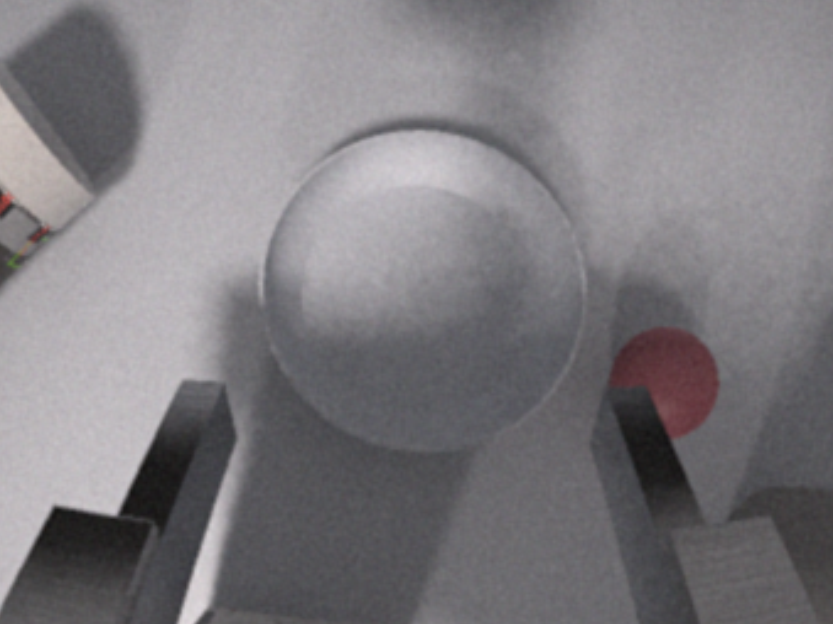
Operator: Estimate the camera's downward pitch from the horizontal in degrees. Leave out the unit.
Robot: 78
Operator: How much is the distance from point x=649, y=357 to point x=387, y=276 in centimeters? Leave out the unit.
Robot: 8.1
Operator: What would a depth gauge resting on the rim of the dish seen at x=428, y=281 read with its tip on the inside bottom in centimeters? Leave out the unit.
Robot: 1.8
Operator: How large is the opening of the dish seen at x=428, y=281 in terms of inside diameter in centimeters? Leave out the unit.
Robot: 9.0
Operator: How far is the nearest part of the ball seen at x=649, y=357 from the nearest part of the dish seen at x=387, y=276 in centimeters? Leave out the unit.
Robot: 1.4
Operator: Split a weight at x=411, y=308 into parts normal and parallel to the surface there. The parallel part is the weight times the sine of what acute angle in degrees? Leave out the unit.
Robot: 0
